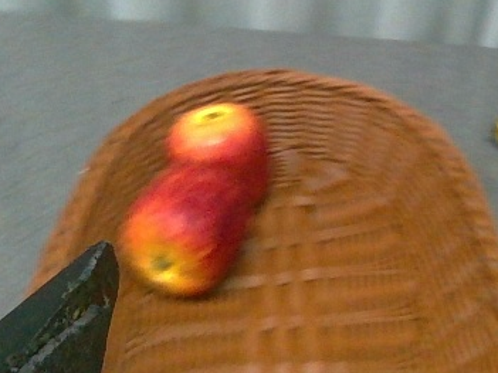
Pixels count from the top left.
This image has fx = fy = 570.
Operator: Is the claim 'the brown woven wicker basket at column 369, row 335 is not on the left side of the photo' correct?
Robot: yes
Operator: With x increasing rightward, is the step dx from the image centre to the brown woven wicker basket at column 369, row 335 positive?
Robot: yes
